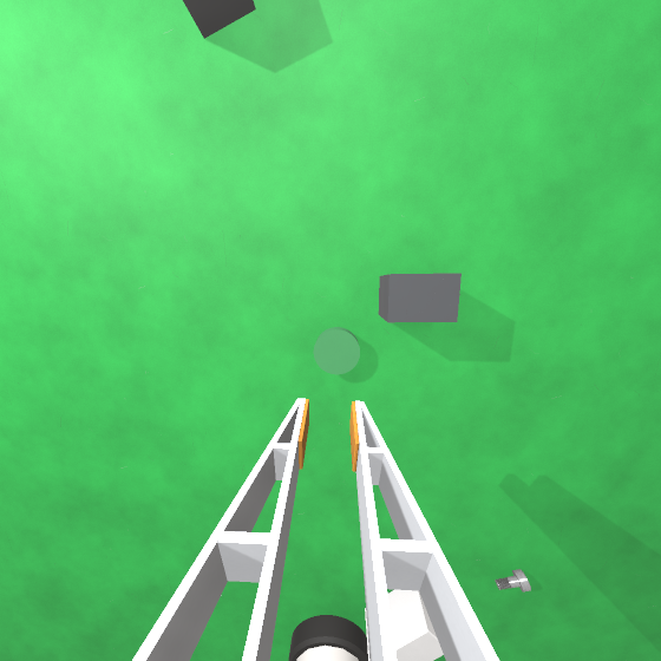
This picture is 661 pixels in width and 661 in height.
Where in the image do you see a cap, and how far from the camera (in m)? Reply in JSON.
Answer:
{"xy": [336, 351], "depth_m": 0.201}

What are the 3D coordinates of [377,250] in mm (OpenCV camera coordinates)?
(38, -65, 196)

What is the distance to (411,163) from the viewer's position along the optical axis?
0.18 m

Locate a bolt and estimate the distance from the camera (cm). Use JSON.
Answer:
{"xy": [515, 581], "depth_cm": 24.0}

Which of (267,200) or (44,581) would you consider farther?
(44,581)

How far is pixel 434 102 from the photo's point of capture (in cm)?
17.5

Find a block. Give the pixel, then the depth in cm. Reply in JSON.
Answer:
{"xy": [419, 298], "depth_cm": 16.0}

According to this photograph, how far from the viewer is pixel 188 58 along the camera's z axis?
177mm

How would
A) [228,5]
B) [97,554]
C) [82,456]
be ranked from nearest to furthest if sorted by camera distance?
[228,5] → [82,456] → [97,554]

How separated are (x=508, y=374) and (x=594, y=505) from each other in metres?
0.16

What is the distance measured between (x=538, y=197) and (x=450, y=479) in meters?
0.25

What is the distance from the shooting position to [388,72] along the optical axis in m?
0.17

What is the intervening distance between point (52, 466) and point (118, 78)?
0.36m

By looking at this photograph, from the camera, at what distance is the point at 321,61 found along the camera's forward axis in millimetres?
174

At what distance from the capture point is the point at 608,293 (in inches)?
7.64

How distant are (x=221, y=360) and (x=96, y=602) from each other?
35.0 cm

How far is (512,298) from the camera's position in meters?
0.20

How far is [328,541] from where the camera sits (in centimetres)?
25.3

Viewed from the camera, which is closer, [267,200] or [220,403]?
[267,200]

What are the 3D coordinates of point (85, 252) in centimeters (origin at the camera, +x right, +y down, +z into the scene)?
(-21.1, -6.8, 20.8)
